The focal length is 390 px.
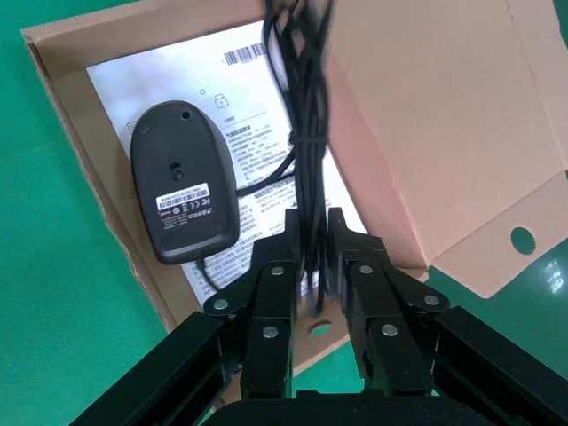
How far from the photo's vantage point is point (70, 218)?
0.792 feet

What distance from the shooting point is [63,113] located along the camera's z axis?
9.05 inches

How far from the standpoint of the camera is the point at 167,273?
0.853 ft

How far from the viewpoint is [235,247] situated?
0.922ft

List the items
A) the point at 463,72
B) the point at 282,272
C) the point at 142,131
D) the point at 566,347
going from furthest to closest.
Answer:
the point at 566,347 → the point at 463,72 → the point at 142,131 → the point at 282,272

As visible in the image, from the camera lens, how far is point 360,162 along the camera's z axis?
298 mm

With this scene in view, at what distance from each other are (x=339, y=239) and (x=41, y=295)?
197mm

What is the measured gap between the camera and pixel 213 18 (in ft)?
0.886

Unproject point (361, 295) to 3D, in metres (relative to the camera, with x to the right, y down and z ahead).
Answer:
(0.020, 0.022, 0.101)

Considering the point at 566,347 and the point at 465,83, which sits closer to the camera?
the point at 465,83

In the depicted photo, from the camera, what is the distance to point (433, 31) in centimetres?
29.7

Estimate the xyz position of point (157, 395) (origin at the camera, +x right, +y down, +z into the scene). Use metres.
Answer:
(-0.024, 0.035, 0.074)

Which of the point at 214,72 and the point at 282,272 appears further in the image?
the point at 214,72

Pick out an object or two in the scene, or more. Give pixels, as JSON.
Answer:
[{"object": "box", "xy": [64, 98]}]

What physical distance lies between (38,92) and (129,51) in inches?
2.41

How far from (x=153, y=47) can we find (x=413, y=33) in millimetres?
190

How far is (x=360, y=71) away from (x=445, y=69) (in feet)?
0.254

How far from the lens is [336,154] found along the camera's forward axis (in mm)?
316
